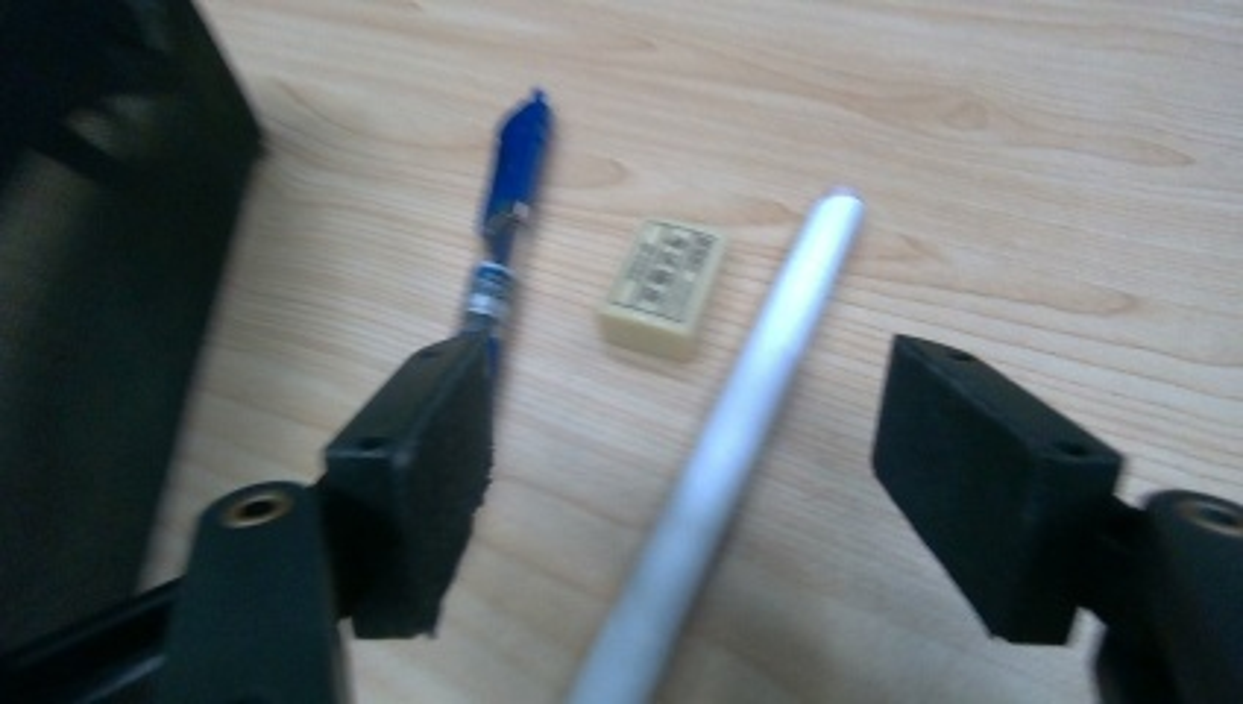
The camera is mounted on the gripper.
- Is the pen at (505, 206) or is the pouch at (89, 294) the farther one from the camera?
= pen
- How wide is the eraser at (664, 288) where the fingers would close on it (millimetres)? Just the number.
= 22
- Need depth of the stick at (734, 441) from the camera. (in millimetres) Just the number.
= 130
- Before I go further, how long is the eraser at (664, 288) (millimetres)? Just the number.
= 34
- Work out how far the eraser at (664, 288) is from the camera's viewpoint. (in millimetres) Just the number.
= 149
